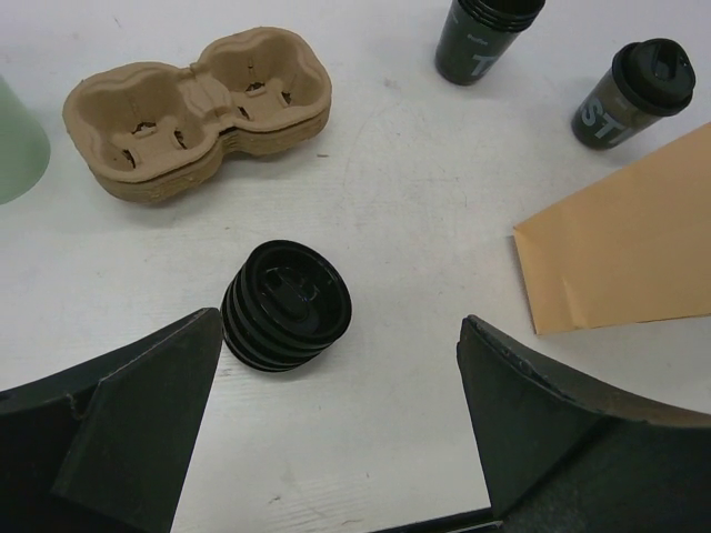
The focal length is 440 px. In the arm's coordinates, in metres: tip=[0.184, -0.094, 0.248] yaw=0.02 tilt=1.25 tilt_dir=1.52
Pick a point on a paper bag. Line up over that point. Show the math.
Paper bag: pixel (618, 254)
Going straight down, the gripper lands at: (290, 388)
Offset right in the picture ≈ 0.233 m
Offset up in the picture ≈ 0.093 m
Picture right, in the arm's axes = (cos(yaw), sin(yaw)) = (cos(0.02), sin(0.02)) = (1.000, 0.020)
Picture up, in the arm's axes = (-sin(yaw), cos(yaw)) = (-0.020, 1.000)
Move = offset right × picture right + offset up × picture up = 0.233 × (1.000, 0.020) + 0.093 × (-0.020, 1.000) = (0.231, 0.098) m
New position = tip + move = (0.184, -0.094) + (0.231, 0.098) = (0.415, 0.004) m
Distance to move = √(0.231² + 0.098²) = 0.251 m
Lined up already (within 0.02 m)? 0.251 ≥ 0.02, so no
